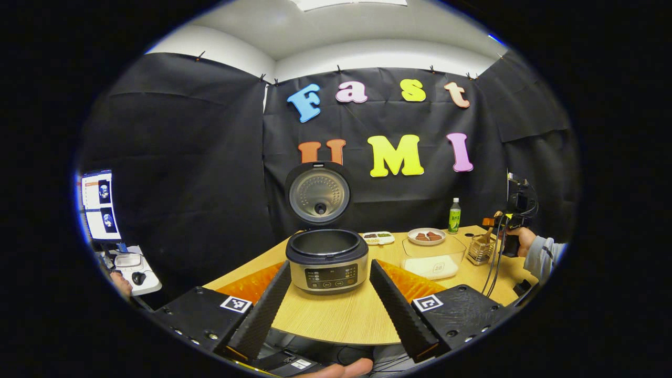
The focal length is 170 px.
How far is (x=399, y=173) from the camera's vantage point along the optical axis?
0.943 meters

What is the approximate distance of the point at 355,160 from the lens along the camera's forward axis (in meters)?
1.009

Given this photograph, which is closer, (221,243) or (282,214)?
(221,243)

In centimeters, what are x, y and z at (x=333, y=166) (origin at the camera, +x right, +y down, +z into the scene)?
(-0.2, -7.4, 46.8)

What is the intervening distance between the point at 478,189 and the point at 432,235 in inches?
19.82

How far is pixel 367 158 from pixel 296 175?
0.622 metres

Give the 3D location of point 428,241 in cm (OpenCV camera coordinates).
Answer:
(42.3, 26.5, 63.6)

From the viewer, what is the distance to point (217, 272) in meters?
0.702

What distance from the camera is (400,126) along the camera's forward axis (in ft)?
3.071

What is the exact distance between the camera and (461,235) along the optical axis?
66.7 centimetres

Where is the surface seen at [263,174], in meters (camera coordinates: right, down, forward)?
(-0.491, -0.122, 1.078)

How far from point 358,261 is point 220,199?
859mm

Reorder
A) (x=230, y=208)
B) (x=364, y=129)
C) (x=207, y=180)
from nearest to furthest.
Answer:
(x=207, y=180), (x=230, y=208), (x=364, y=129)

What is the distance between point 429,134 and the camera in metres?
0.886

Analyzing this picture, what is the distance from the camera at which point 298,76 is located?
3.712ft

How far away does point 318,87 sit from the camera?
107.4 centimetres

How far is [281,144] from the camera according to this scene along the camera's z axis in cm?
109.6

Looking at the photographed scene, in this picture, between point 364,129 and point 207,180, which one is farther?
point 364,129

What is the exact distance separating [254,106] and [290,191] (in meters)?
1.016

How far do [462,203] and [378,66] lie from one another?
53.18 inches

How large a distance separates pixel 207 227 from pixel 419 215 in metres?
1.235

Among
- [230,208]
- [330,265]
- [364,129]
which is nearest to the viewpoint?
[330,265]

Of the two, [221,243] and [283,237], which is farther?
[283,237]
